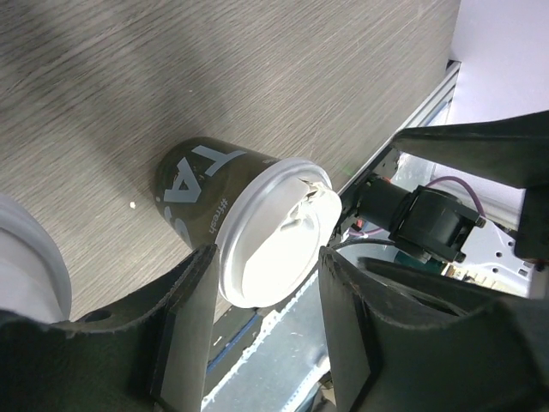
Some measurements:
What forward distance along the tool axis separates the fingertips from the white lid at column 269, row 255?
1.3 centimeters
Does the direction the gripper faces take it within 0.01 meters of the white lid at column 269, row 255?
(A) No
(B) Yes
(A)
